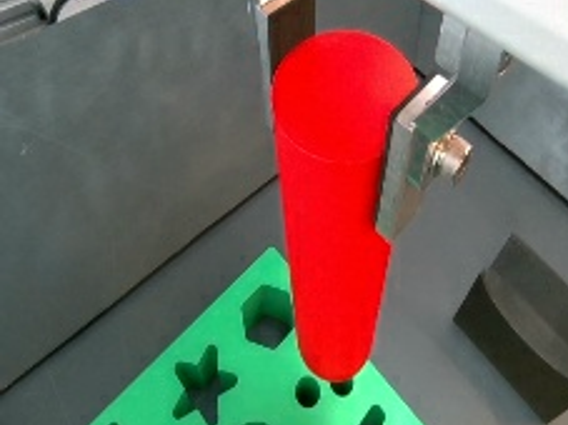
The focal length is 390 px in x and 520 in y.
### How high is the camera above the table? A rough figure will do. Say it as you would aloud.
thirty-nine centimetres

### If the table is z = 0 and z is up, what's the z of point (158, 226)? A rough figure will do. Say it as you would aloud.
three centimetres

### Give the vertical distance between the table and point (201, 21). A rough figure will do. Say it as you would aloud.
thirteen centimetres

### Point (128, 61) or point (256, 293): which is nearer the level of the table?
point (256, 293)

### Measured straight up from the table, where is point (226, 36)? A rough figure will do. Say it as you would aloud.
twelve centimetres

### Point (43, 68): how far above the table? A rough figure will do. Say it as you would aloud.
fifteen centimetres

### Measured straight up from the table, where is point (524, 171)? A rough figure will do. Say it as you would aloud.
zero centimetres

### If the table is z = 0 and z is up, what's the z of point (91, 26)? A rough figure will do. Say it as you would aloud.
sixteen centimetres

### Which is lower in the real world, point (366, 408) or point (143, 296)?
point (143, 296)

